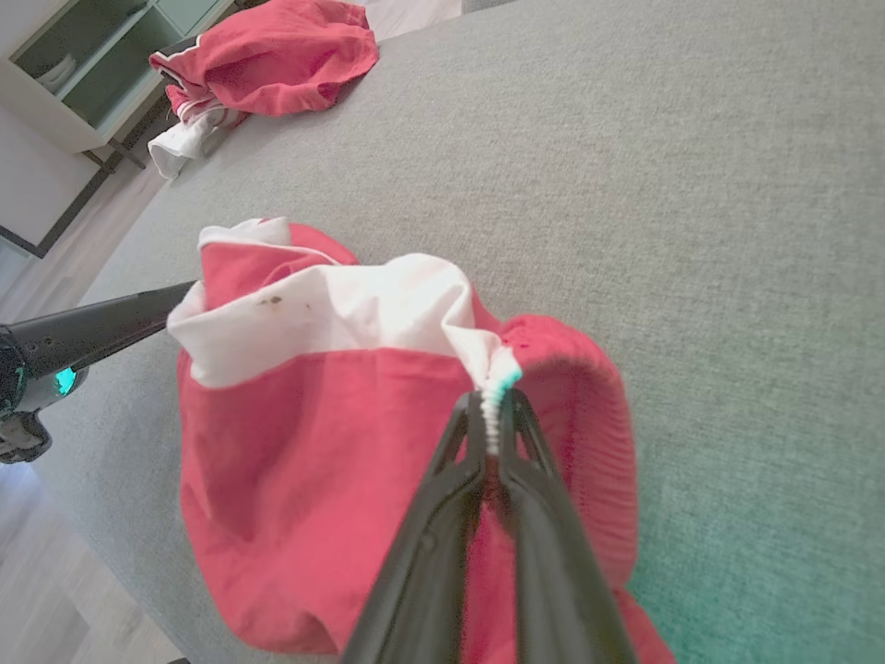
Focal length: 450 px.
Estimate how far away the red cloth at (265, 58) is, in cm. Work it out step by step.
Real span ≈ 17.2 cm
Edge pixels: (166, 73), (375, 43)
Apparent span = sqrt((375 - 166)^2 + (73 - 43)^2) = 211 px
Depth = focal length * real span / apparent span = 450 * 17.2 / 211 = 36.7 cm
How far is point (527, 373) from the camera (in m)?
0.097
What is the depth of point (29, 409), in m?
0.193
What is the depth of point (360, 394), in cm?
14.6
